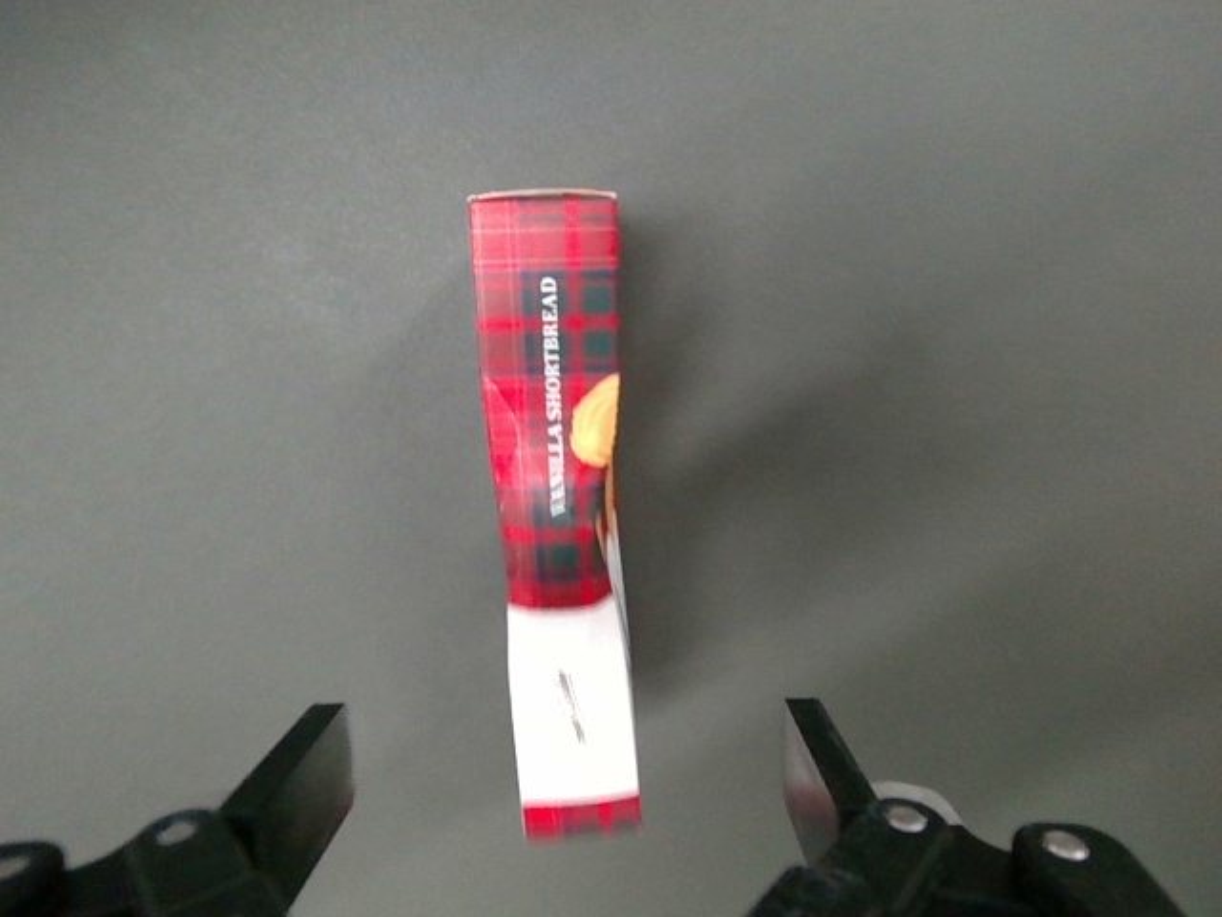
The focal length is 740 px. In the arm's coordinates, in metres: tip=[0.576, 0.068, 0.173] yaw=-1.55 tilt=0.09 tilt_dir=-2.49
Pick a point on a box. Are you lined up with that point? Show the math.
Box: at (554, 518)
Spot straight below the gripper: (563, 593)
Error right in the image ≈ -0.002 m
Error up in the image ≈ 0.024 m
Image right, in the arm's axes = (cos(yaw), sin(yaw)) = (cos(-1.55), sin(-1.55)) = (0.021, -1.000)
Image up, in the arm's axes = (-sin(yaw), cos(yaw)) = (1.000, 0.021)
Move = error right × image right + error up × image up = -0.002 × (0.021, -1.000) + 0.024 × (1.000, 0.021) = (0.024, 0.003) m
Goal = tip + move = (0.576, 0.068) + (0.024, 0.003) = (0.600, 0.071) m
Length of the move = √(0.024² + 0.003²) = 0.024 m
Lined up (within 0.02 m)? 0.024 ≥ 0.02, so no
